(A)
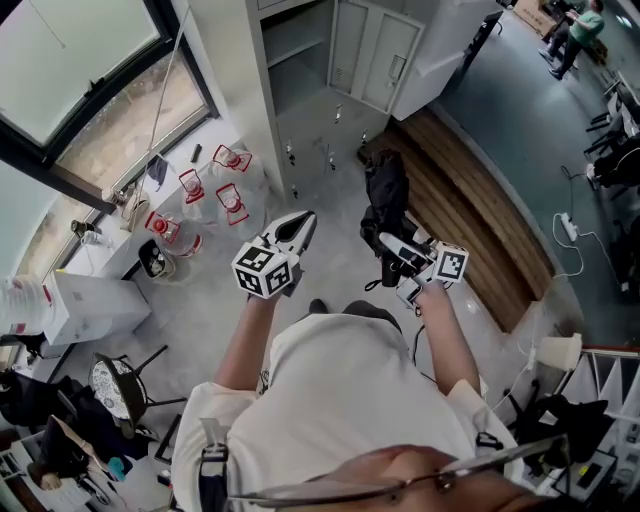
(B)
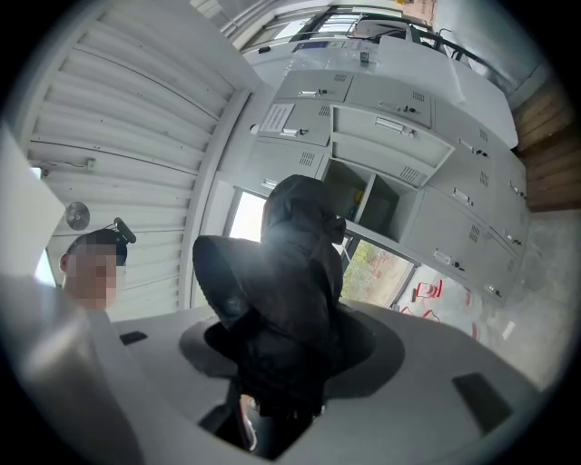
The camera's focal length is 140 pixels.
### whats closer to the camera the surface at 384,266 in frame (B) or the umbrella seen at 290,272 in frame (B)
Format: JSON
{"answer": "umbrella seen at 290,272 in frame (B)"}

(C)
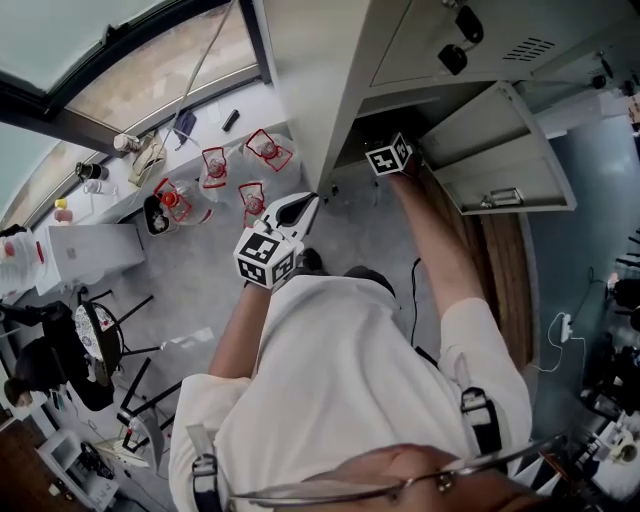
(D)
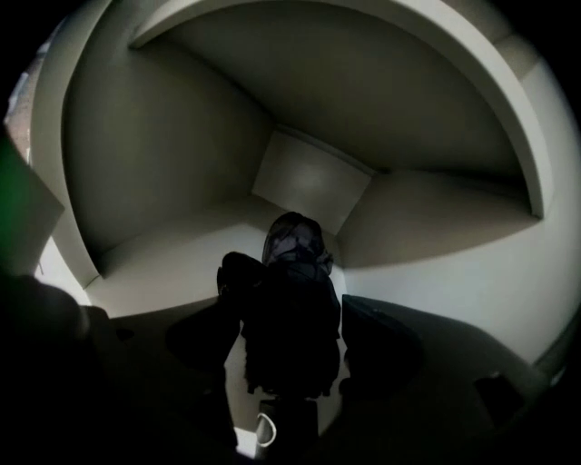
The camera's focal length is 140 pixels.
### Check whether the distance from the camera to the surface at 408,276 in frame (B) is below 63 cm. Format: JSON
{"answer": false}

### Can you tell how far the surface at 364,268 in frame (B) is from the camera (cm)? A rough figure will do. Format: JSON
{"answer_cm": 119}

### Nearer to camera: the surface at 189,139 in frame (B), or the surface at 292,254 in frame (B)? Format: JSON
{"answer": "surface at 292,254 in frame (B)"}

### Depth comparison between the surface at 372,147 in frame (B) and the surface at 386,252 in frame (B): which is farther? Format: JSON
{"answer": "surface at 386,252 in frame (B)"}

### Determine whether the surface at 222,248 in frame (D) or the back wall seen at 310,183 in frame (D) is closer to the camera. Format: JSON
{"answer": "surface at 222,248 in frame (D)"}

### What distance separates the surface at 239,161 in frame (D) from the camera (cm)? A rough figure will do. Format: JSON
{"answer_cm": 25}

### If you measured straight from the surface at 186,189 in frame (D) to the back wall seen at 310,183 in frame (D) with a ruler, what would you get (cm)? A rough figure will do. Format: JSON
{"answer_cm": 28}

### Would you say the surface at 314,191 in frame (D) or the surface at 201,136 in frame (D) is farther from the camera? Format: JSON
{"answer": "surface at 314,191 in frame (D)"}

